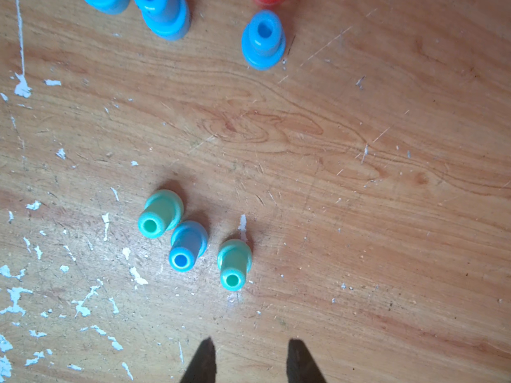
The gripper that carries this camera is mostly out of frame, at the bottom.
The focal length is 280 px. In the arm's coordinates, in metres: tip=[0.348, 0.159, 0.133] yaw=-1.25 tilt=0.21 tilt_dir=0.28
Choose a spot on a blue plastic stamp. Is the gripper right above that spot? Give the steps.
Blue plastic stamp: at (159, 0)
Going straight down, the gripper lands at: (253, 229)
Gap right in the picture ≈ -0.046 m
Gap up in the picture ≈ 0.127 m
Picture right, in the arm's axes = (cos(yaw), sin(yaw)) = (cos(-1.25), sin(-1.25)) = (0.315, -0.949)
Picture up, in the arm's axes = (-sin(yaw), cos(yaw)) = (0.949, 0.315)
Move = gap right * picture right + gap up * picture up = -0.046 * (0.315, -0.949) + 0.127 * (0.949, 0.315) = (0.106, 0.084) m
New position = tip + move = (0.348, 0.159) + (0.106, 0.084) = (0.454, 0.243) m
Distance to move = sqrt(0.106^2 + 0.084^2) = 0.135 m
Lined up (within 0.02 m)? 0.135 >= 0.02, so no
